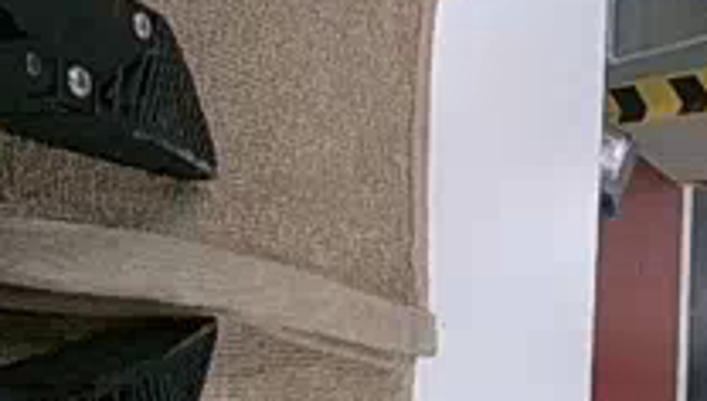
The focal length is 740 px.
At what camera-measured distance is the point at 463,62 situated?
0.331 meters

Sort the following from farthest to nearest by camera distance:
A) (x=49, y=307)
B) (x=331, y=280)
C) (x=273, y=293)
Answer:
(x=331, y=280) → (x=273, y=293) → (x=49, y=307)

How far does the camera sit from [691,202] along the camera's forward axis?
9.657ft

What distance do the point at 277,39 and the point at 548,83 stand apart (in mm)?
192

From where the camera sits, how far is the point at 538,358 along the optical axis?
357mm

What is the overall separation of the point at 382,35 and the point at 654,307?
262.8 cm

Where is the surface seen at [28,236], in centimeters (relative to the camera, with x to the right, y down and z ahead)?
(-6.8, 0.8, 16.8)

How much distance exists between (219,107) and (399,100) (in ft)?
0.253

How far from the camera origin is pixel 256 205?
0.232 meters

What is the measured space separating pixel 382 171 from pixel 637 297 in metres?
2.467

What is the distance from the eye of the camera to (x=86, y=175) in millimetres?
198

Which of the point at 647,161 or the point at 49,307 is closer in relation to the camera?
the point at 49,307

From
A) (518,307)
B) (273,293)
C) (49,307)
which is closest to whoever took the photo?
(49,307)

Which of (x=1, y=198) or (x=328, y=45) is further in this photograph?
(x=328, y=45)

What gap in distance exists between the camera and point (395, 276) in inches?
10.63

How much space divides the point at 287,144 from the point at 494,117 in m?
0.137

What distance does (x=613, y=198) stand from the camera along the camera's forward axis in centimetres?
199.6

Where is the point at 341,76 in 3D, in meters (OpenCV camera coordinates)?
(-0.003, -0.042, 0.261)

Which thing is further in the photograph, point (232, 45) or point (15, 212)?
point (232, 45)

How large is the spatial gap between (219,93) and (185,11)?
24mm

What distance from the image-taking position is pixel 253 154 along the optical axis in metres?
0.233

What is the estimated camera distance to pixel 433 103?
0.312m

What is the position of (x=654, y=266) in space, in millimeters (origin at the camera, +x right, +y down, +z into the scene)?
(1126, 246, 2627)
